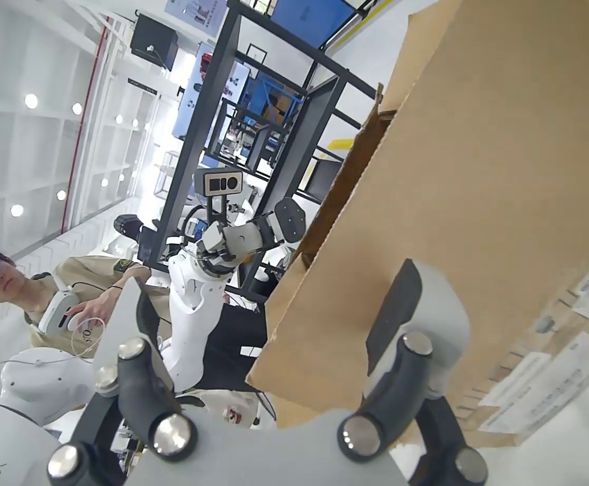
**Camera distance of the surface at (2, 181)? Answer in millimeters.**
3292 millimeters

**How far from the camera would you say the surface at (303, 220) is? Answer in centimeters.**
32.7 centimeters

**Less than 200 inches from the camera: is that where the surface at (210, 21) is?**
yes

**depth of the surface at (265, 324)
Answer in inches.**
42.0 inches

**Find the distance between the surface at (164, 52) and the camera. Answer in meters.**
3.290 meters

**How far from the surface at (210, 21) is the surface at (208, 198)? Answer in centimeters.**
404.6 centimeters

